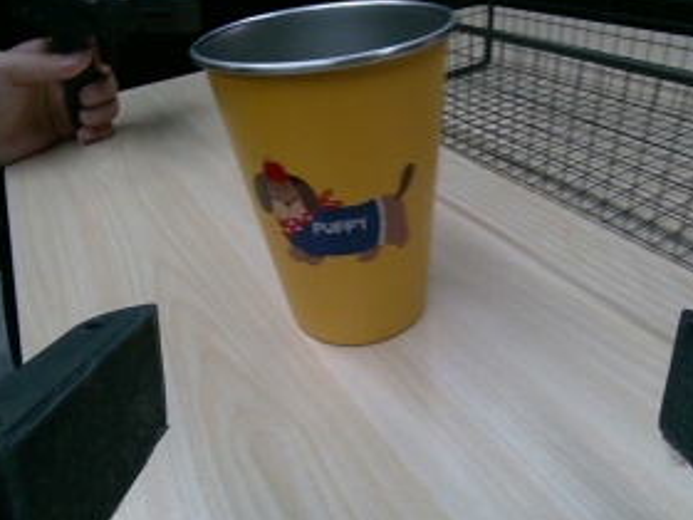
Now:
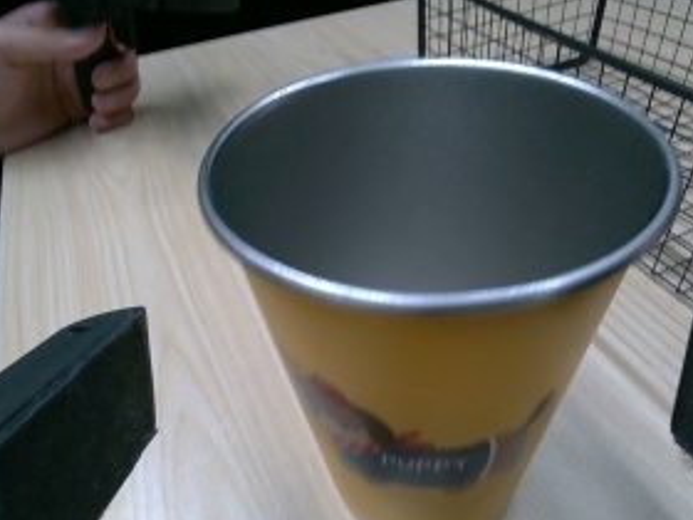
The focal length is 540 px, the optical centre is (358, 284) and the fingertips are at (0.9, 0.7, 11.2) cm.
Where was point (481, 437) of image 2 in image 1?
[371, 197]
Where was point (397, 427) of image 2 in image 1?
[317, 188]
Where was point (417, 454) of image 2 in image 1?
[333, 214]
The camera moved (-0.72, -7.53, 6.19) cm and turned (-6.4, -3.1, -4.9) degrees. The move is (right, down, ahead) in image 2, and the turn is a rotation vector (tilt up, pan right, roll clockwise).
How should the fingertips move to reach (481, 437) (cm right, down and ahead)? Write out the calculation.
In image 1: (371, 197)
Lens distortion: small
Corrected for the turn = (371, 197) rotated by (6.4, 3.1, 4.9) degrees = (411, 136)
Disparity in y = 136 − 437 = -301 px
Pixels from centre = 136 − 284 = -148 px
Depth = (focal length × move down − pixels from centre × move ahead) ÷ disparity = (540 × (-7.53) − (-148) × 6.19) ÷ (-301) = (-4066.2 − (-916.12)) ÷ (-301) = -3150.08 ÷ (-301) = 10.5 cm
Right of the camera = (x − centre x) × depth ÷ focal length = (481 − 358) × 10.5 ÷ 540 = 2.4 cm
Down from the camera = (y − centre y) × depth ÷ focal length = (437 − 284) × 10.5 ÷ 540 = 3.0 cm
From the fingertips = (right, down, depth) − fingertips = (2.4, 3.0, 10.5) − (0.9, 0.7, 11.2) = (1.5, 2.3, -0.7) cm
Would the fingertips close on that exact spot? no
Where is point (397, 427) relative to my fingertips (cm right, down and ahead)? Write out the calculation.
In image 1: (317, 188)
Lens distortion: small
Corrected for the turn = (317, 188) rotated by (6.4, 3.1, 4.9) degrees = (357, 123)
Disparity in y = 123 − 427 = -304 px
Pixels from centre = 123 − 284 = -161 px
Depth = (focal length × move down − pixels from centre × move ahead) ÷ disparity = (540 × (-7.53) − (-161) × 6.19) ÷ (-304) = (-4066.2 − (-996.59)) ÷ (-304) = -3069.61 ÷ (-304) = 10.1 cm
Right of the camera = (x − centre x) × depth ÷ focal length = (397 − 358) × 10.1 ÷ 540 = 0.7 cm
Down from the camera = (y − centre y) × depth ÷ focal length = (427 − 284) × 10.1 ÷ 540 = 2.7 cm
From the fingertips = (right, down, depth) − fingertips = (0.7, 2.7, 10.1) − (0.9, 0.7, 11.2) = (-0.2, 2.0, -1.1) cm
Would the fingertips close on that exact spot? maybe
